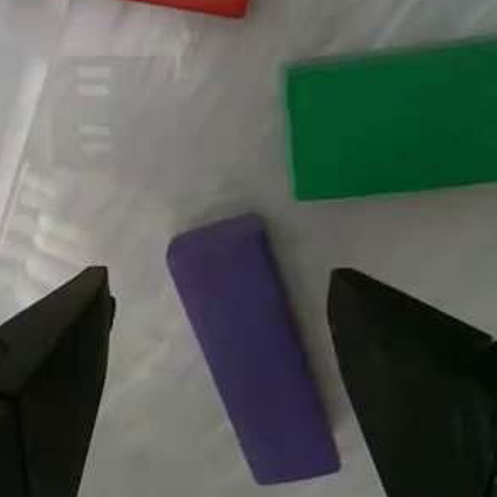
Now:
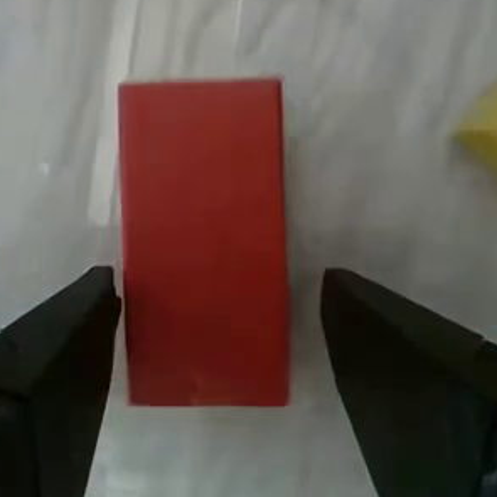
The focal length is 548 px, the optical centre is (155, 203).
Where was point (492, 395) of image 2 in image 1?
on the gripper
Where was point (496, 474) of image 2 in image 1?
on the gripper
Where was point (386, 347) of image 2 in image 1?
on the gripper
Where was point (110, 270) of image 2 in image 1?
on the gripper
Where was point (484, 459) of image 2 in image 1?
on the gripper
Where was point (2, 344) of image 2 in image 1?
on the gripper
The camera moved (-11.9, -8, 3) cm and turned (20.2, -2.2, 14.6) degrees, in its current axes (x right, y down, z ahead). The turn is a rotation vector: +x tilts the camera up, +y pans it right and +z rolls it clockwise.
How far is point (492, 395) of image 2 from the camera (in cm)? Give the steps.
Same point in image 1: it moves with the camera, so can't triangulate
Depth by eye: about 5.9 cm
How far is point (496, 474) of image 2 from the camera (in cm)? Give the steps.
Same point in image 1: it moves with the camera, so can't triangulate
Depth by eye: about 5.6 cm
